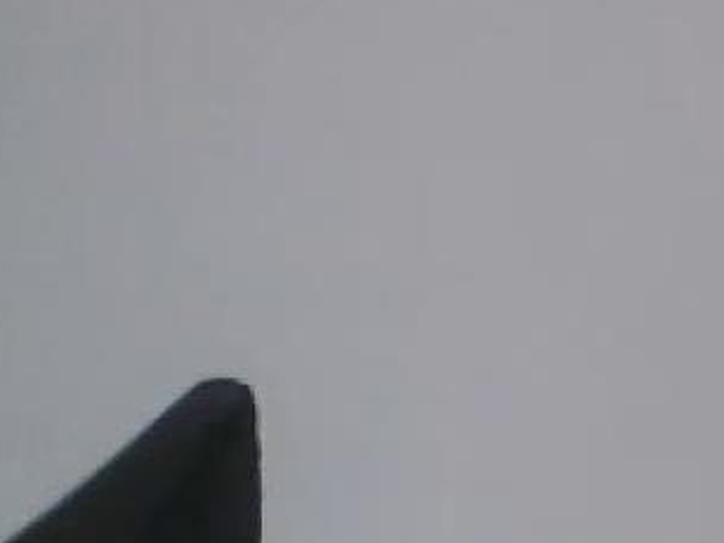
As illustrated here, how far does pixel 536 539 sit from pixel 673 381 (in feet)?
0.359

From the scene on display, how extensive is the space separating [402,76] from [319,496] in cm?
22.1

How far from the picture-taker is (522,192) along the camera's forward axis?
571 millimetres

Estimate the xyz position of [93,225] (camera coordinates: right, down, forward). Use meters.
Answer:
(-0.131, -0.024, 0.597)

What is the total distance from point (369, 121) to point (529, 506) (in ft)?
0.705

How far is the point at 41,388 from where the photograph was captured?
0.619 metres

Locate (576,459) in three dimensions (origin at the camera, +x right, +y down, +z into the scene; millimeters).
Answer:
(110, 96, 599)

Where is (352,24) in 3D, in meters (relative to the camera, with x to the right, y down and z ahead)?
(-0.005, -0.120, 0.561)

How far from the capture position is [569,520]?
23.92 inches

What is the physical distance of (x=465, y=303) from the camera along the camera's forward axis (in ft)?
1.927

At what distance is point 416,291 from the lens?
1.933 feet

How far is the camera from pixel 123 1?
1.867 feet

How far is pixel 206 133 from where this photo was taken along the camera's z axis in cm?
58.1

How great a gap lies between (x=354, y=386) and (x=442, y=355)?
47mm

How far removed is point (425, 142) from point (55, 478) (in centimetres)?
25.5

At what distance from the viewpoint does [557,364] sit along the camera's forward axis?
589mm

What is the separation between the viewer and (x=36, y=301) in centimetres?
60.8

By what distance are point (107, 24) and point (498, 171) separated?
0.662 ft
